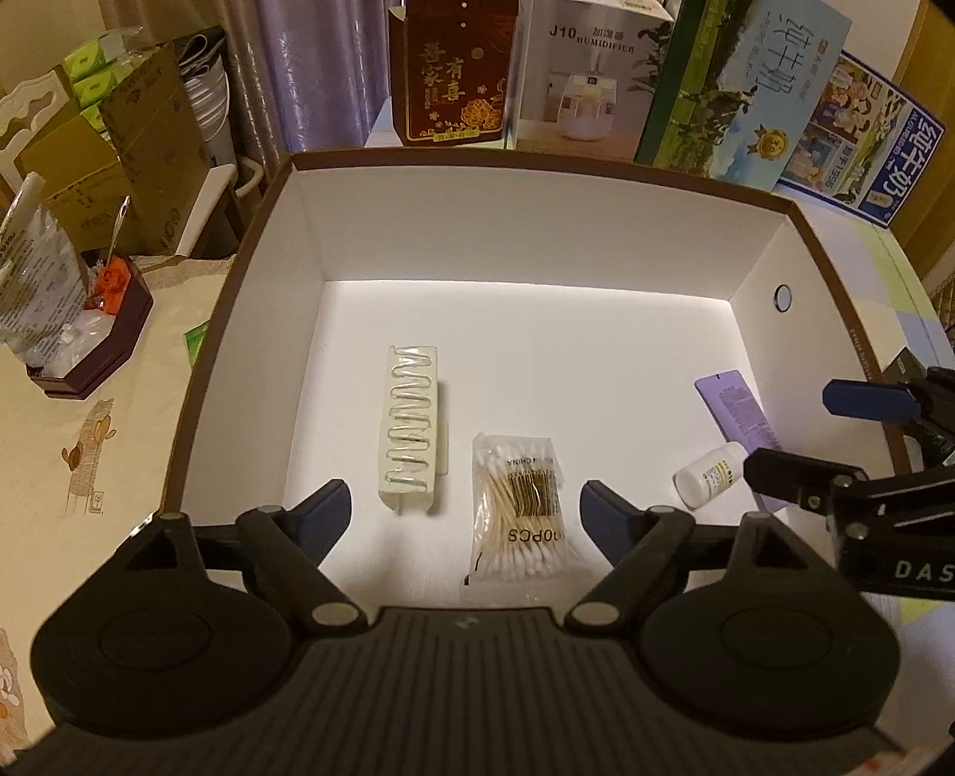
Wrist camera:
In a top-bottom mirrored copy of this photo, which side shows the box at pixel x=289, y=259, right or left? Format: JSON
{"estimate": "left"}
If the image were rotated by four quarter turns, would the small bottle at pixel x=709, y=474 sit on the right or left? Format: JSON
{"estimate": "right"}
Is it true or false that the cotton swab pack lies on the side of the small bottle at pixel x=709, y=474 opposite the right? Format: JSON
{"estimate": "true"}
To push the cotton swab pack closer to the sachet at pixel x=737, y=411, which way in the camera image should the gripper shove it, left or right? Format: JSON
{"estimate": "right"}
